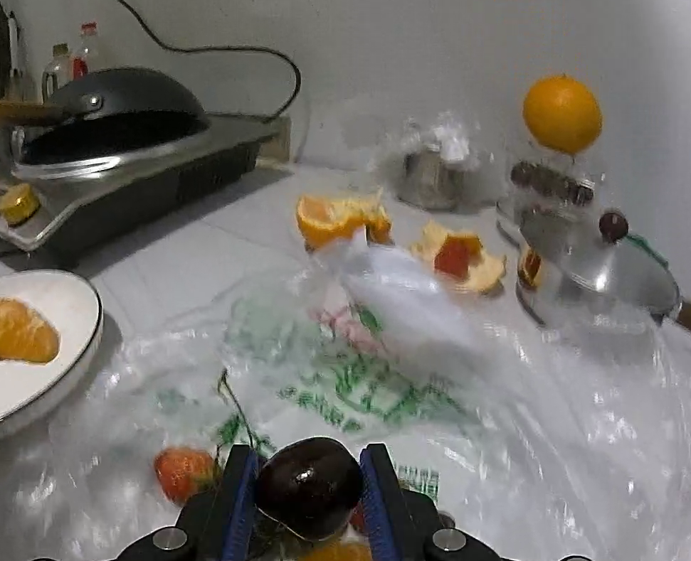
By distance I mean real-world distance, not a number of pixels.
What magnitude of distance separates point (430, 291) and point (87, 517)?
0.716 ft

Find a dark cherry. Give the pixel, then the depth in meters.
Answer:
(309, 488), 0.103 meters

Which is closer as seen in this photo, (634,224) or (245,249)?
(245,249)

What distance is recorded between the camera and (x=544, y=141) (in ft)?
1.474

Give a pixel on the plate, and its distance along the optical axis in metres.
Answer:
[63,311], 0.292 metres

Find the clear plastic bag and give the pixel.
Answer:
[384,387]

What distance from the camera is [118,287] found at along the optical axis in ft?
1.174

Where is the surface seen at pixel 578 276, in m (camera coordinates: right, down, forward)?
(0.189, -0.008, 0.320)

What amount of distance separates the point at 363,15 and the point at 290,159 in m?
0.279

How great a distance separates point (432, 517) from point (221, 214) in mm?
473

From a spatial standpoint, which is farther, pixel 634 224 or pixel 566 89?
pixel 634 224

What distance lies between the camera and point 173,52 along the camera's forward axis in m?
0.697

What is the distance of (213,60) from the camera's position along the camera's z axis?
684mm

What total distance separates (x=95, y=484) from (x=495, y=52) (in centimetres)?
65.6

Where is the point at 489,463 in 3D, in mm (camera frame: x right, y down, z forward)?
(83, 100, 223)

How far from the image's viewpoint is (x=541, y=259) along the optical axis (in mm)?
361

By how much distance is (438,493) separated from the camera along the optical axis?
214 mm

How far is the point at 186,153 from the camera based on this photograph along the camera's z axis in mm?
450

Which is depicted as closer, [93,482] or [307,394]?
[93,482]

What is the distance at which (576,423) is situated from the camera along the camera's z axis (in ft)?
0.860

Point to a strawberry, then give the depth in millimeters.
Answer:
(184,473), 180 millimeters
